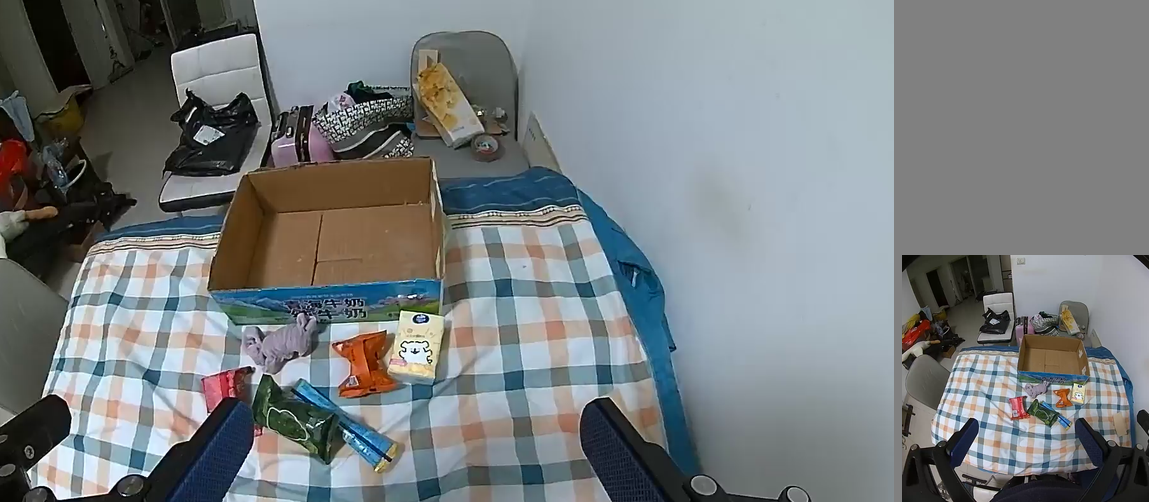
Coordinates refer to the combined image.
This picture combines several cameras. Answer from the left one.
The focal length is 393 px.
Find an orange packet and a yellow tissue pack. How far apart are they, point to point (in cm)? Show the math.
Orange packet: pixel (365, 362), depth ~ 61.1 cm
Yellow tissue pack: pixel (417, 347), depth ~ 62.5 cm
Difference in the image plane ~ 8.4 cm
Depth difference = 62.5 - 61.1 = 1.4 cm
Distance = sqrt(difference in the image plane**2 + depth difference**2) = sqrt(8.4**2 + 1.4**2) = 8.5 cm
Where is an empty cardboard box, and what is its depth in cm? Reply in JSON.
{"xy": [228, 232], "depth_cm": 67.7}
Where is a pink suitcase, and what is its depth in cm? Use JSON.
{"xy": [292, 141], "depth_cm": 150.0}
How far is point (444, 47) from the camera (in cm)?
144.5
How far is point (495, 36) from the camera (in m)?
1.426
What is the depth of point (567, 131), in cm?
115.1
